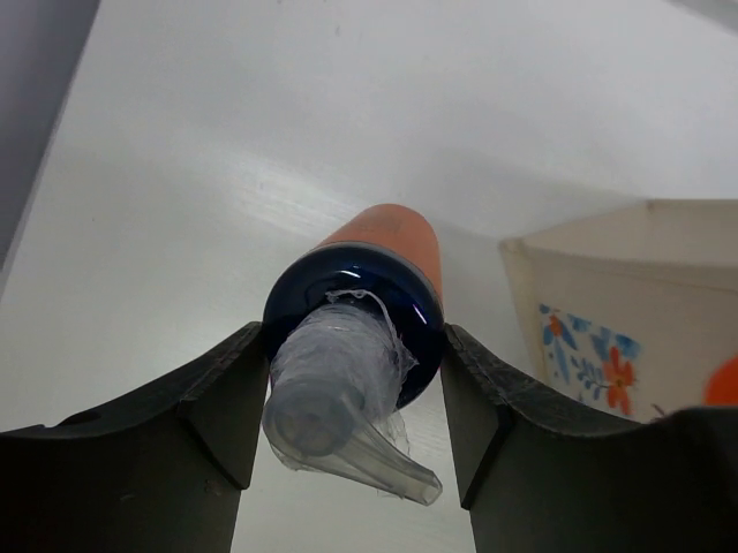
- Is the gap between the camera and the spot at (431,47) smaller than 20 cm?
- no
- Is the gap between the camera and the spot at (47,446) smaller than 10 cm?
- yes
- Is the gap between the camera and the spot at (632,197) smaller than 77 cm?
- yes
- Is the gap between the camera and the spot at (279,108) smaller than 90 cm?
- yes
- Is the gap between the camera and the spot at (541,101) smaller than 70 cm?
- yes
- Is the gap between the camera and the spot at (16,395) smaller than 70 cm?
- yes
